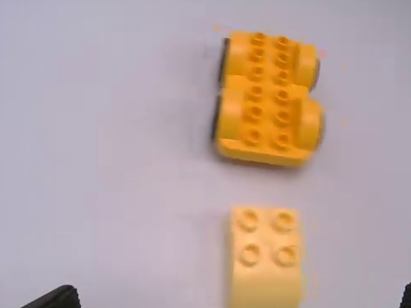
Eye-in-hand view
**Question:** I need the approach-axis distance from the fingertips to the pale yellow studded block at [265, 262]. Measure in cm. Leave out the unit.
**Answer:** 4.3

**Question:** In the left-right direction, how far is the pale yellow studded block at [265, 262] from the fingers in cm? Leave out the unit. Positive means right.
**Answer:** 1.0

